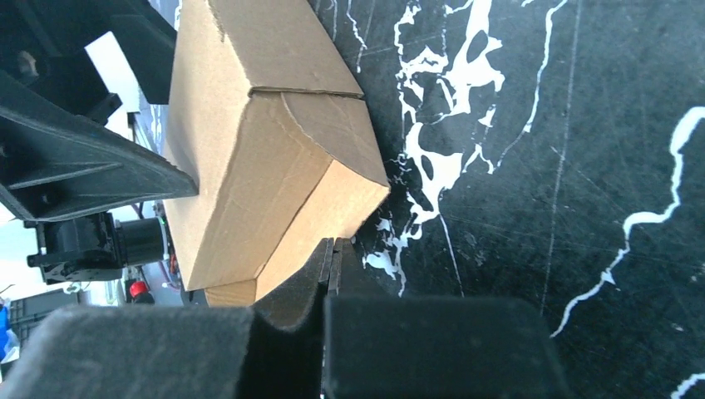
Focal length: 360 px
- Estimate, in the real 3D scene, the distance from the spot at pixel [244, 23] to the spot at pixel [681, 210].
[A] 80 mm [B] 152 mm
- B
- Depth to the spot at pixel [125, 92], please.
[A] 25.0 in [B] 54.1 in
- A
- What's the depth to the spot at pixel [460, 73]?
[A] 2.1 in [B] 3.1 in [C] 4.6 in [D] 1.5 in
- C
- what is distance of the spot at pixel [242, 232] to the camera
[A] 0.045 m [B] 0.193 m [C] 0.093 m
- B
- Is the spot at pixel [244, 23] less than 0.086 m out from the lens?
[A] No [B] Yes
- A
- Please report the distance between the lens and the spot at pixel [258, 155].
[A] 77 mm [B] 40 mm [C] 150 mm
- C
